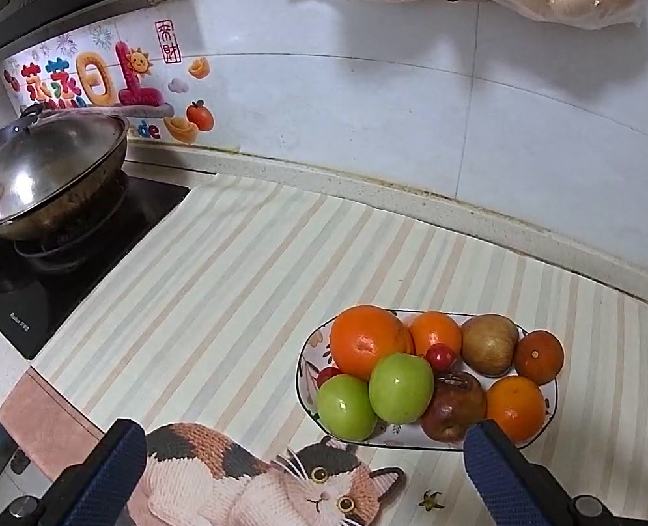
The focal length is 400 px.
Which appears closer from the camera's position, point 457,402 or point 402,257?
point 457,402

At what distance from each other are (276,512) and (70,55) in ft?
3.022

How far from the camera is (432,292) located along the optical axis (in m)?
0.489

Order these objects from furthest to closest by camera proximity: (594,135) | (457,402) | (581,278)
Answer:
1. (581,278)
2. (594,135)
3. (457,402)

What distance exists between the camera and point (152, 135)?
741mm

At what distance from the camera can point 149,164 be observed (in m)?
0.775

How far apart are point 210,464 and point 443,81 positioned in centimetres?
50.1

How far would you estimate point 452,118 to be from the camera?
464mm

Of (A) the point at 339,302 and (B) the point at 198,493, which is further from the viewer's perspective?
(A) the point at 339,302

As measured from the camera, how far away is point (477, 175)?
50.4cm

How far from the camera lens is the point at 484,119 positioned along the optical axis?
1.453ft

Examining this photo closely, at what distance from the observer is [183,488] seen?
33.1cm

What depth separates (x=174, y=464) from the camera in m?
0.349

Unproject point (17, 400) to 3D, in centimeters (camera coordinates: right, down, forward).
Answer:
(-41.3, 17.4, 39.8)

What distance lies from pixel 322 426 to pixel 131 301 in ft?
1.075

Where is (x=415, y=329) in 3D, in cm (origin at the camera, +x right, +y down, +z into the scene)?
(9.1, 6.5, 38.5)

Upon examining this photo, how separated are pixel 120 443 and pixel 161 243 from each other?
21.48 inches

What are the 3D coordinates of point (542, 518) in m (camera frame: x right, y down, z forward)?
(0.048, 0.053, 0.063)

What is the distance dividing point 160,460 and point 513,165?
0.542 metres

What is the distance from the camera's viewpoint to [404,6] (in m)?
0.387

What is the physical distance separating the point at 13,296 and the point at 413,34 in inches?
28.33

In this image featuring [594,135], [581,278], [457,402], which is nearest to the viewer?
[457,402]

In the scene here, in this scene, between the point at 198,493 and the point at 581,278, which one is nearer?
the point at 198,493
